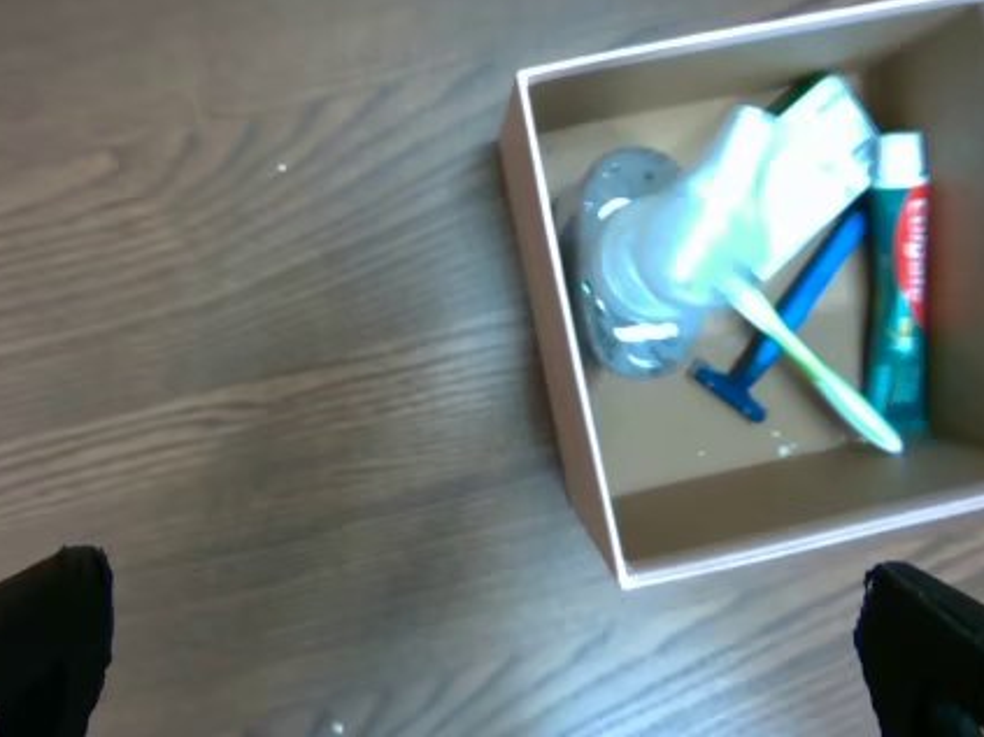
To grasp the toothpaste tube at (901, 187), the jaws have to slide right.
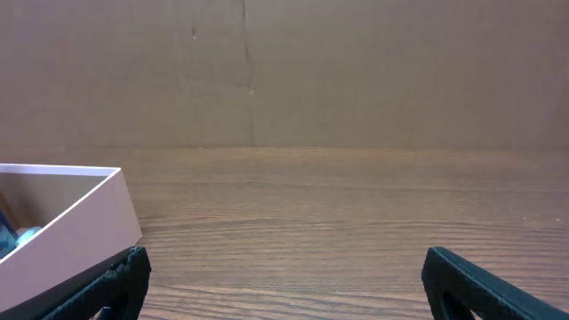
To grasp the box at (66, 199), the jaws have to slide left.
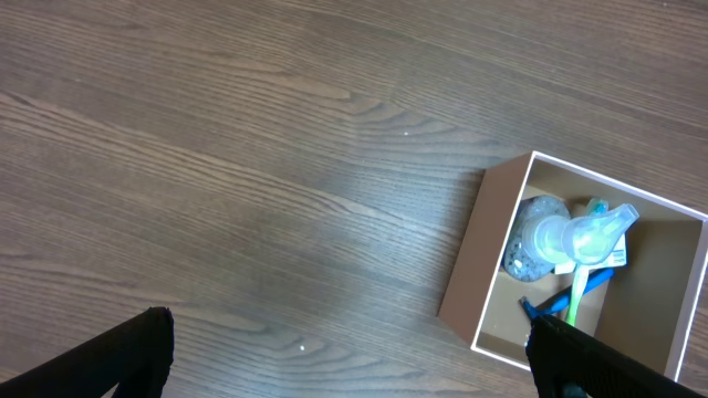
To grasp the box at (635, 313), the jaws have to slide right.
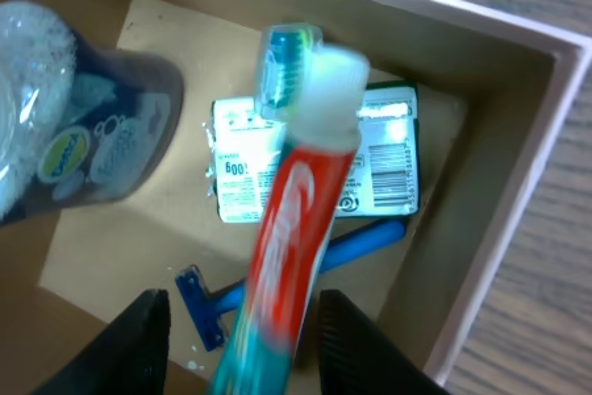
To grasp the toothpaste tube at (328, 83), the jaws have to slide right.
